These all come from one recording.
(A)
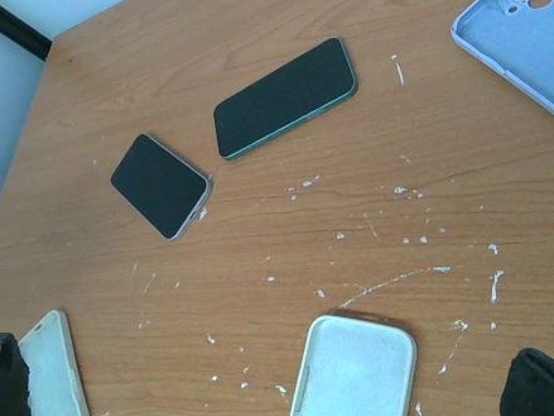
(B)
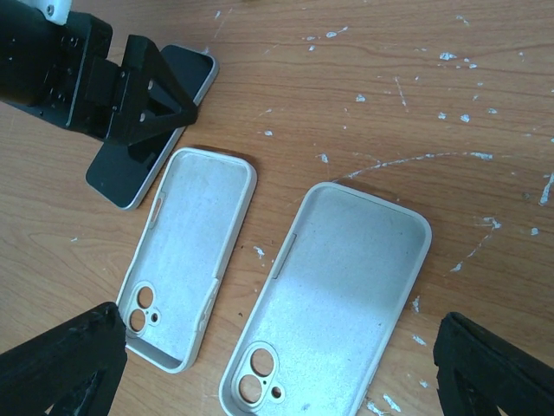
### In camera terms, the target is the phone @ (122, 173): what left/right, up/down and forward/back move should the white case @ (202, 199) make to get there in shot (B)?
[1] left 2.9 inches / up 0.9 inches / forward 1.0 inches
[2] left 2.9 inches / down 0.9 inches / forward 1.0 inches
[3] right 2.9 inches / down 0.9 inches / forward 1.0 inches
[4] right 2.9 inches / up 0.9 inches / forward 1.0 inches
[1]

